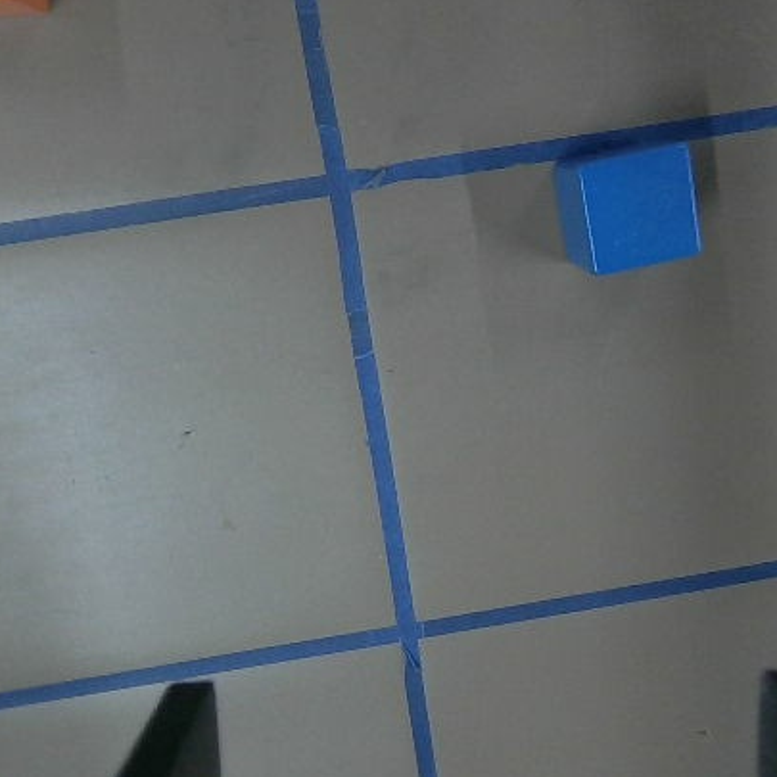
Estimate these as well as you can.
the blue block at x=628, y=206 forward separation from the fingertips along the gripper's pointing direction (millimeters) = 232
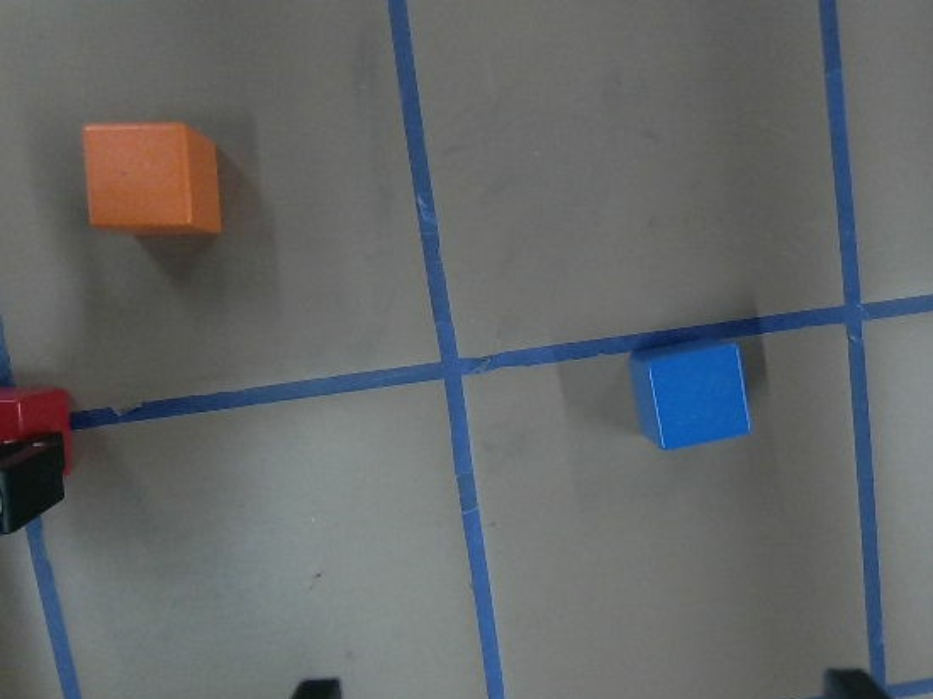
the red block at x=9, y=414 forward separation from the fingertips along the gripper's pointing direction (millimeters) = 234
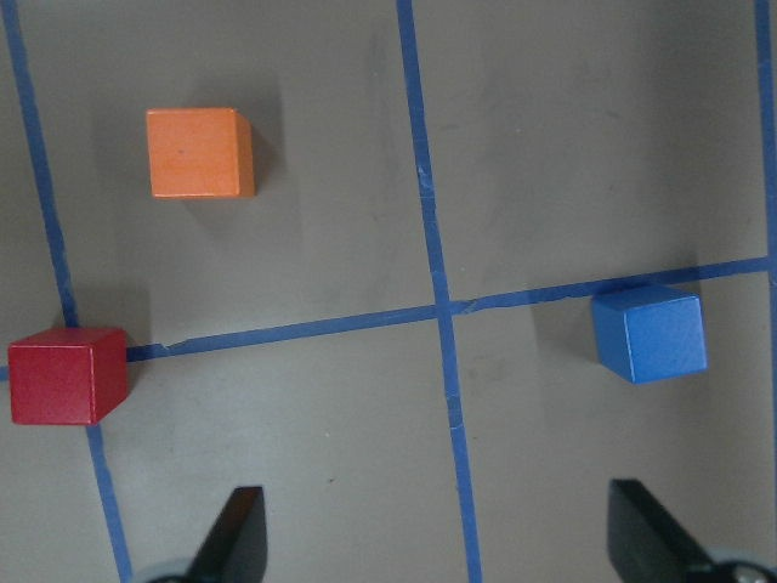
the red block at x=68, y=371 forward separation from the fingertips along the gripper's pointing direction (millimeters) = 166
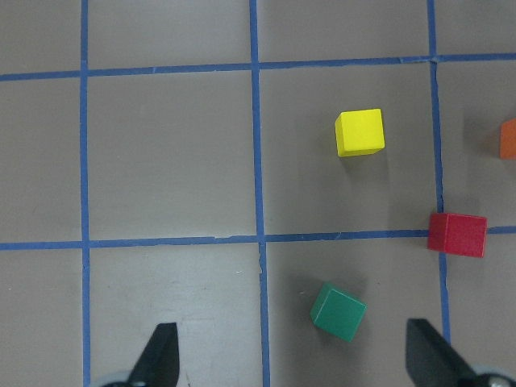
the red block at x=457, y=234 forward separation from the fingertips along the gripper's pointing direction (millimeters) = 287
